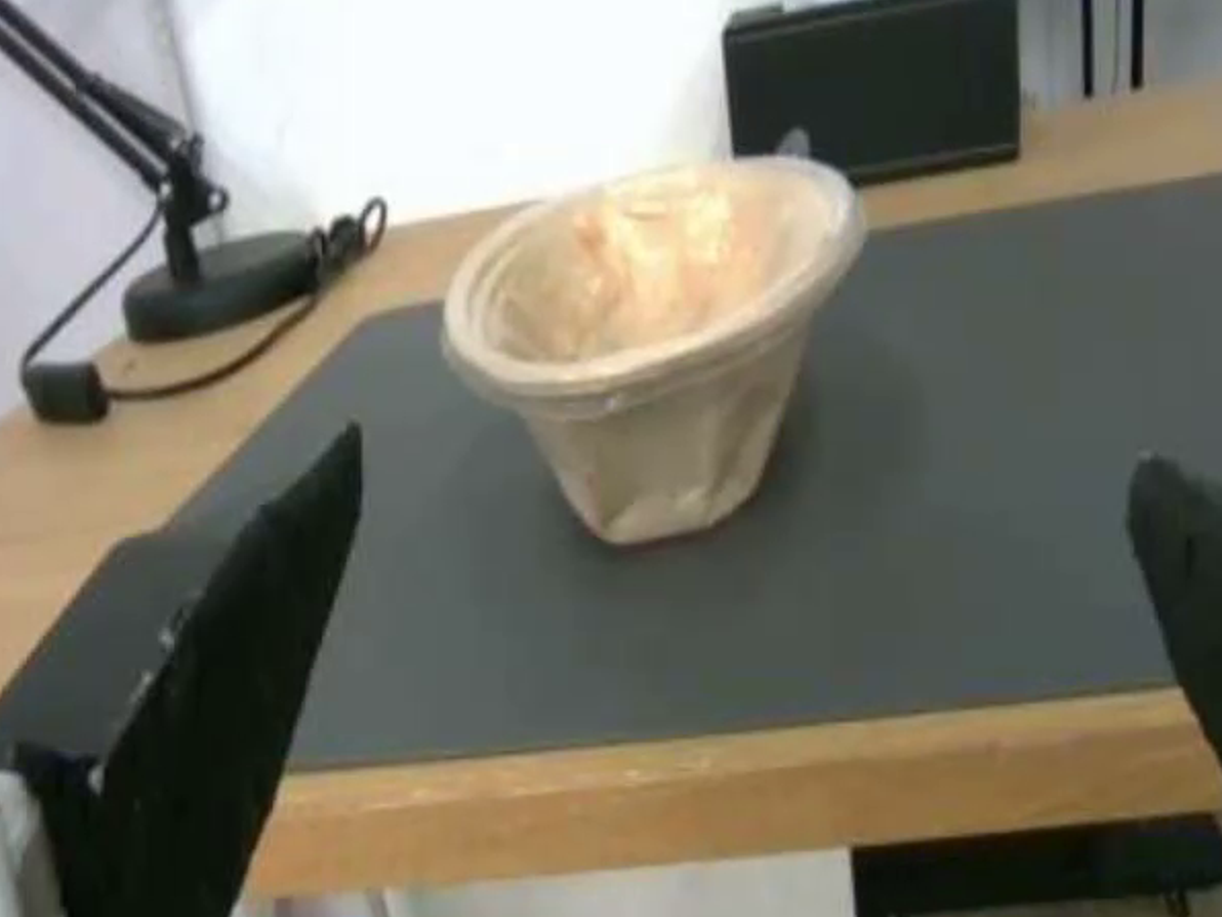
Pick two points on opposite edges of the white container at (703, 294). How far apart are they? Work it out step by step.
Physical span ≈ 13.9 cm
Edges: (536, 436), (842, 178)
Span in pixels = sqrt((842 - 536)^2 + (436 - 178)^2) = 400 px
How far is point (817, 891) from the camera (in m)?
1.17
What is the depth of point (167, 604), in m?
0.09
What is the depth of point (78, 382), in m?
0.58
